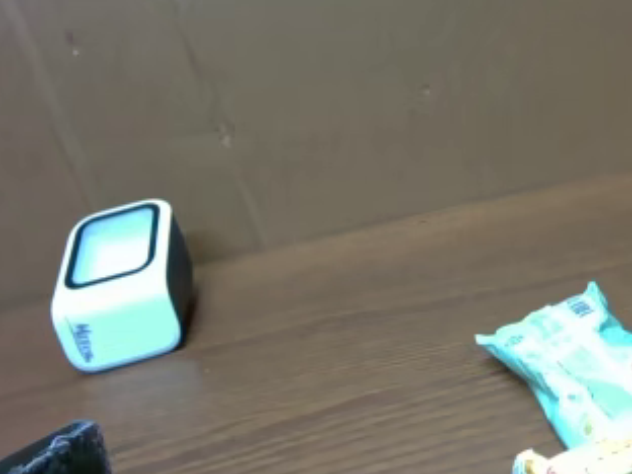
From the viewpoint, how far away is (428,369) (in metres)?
0.422

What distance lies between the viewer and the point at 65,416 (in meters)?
0.511

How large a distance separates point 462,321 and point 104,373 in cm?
28.5

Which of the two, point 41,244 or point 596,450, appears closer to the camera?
point 596,450

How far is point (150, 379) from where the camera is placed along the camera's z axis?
1.698 ft

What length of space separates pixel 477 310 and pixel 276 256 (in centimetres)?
24.7

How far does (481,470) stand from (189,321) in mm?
322

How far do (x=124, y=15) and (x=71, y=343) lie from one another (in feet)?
0.946

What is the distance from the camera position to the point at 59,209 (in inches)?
27.67

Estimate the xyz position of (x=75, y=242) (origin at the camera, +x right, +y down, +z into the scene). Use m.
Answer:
(-0.199, 0.003, 0.597)

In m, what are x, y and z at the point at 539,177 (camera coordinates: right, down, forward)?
(0.221, -0.059, 0.624)

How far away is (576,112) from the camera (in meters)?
0.593

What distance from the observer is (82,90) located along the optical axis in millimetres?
648

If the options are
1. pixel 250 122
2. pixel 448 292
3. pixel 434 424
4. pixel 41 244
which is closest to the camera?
pixel 434 424

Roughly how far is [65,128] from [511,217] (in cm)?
42.9

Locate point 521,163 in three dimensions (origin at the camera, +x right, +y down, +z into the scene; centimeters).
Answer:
(20.2, -7.3, 62.0)

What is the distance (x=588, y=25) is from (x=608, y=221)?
0.601ft

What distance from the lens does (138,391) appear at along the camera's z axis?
1.666 ft

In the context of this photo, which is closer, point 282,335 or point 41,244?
point 282,335

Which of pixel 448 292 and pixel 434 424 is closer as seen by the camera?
pixel 434 424

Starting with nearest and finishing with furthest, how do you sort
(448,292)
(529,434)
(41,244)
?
1. (529,434)
2. (448,292)
3. (41,244)

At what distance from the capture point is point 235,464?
15.81 inches

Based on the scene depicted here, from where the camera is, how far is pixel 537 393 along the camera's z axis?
14.02 inches
